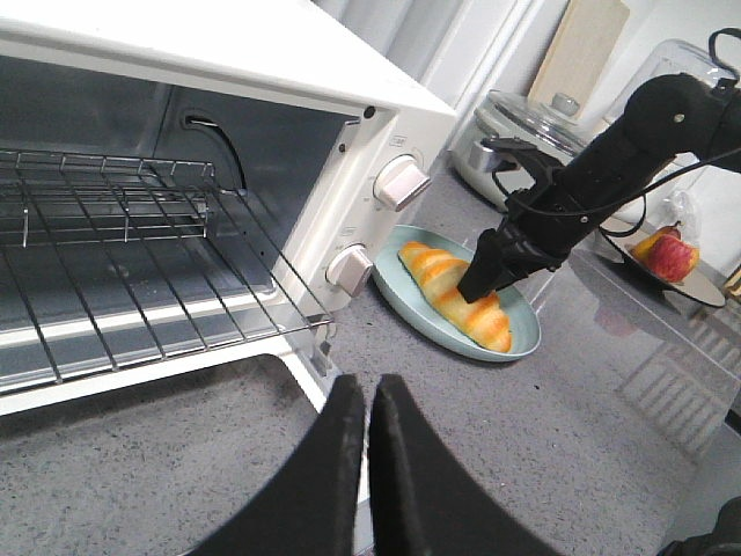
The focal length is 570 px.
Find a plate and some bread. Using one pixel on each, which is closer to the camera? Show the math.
Plate: pixel (454, 341), depth ≈ 49.2 cm
Bread: pixel (435, 271), depth ≈ 57.4 cm
Compare the depths: 49.2 < 57.4
Answer: plate
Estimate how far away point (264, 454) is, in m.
0.338
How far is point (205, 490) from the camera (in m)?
0.304
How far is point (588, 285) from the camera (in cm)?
77.7
